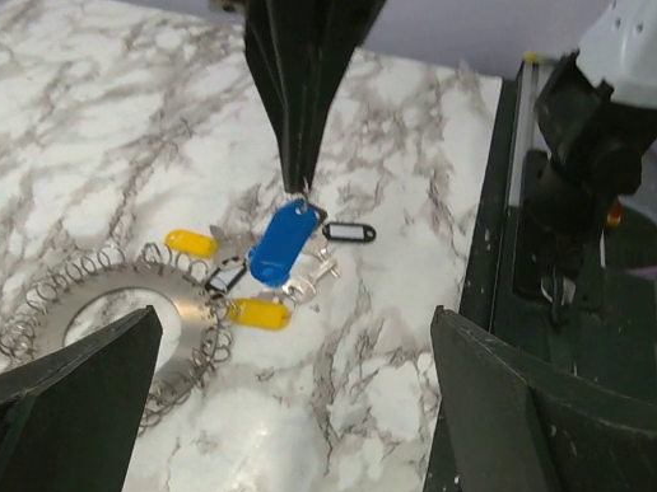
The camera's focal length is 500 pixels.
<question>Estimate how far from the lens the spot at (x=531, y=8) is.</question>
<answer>62.8cm.</answer>
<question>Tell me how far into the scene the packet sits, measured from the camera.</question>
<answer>I can't spot any packet.</answer>
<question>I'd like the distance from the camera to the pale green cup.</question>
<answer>I don't see any pale green cup in this image.</answer>
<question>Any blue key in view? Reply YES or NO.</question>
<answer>YES.</answer>
